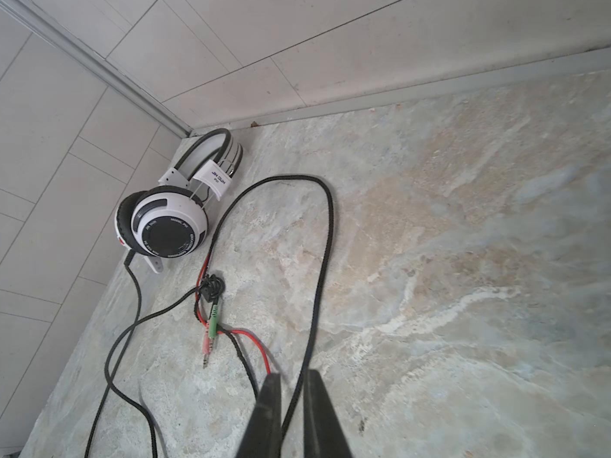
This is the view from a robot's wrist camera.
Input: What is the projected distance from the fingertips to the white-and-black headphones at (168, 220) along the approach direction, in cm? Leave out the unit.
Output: 28.0
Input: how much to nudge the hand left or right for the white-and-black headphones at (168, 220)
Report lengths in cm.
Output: 15.5 to the left
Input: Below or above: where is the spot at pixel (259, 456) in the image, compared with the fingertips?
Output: below
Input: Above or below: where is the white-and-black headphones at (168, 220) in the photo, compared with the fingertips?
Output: above
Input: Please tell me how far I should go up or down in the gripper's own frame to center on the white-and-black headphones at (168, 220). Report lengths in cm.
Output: 8.2 down
